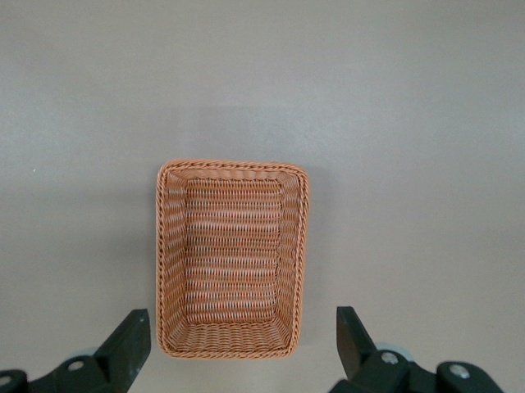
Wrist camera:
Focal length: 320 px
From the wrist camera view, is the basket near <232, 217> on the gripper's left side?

yes

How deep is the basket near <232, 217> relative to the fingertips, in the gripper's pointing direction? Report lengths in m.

0.409

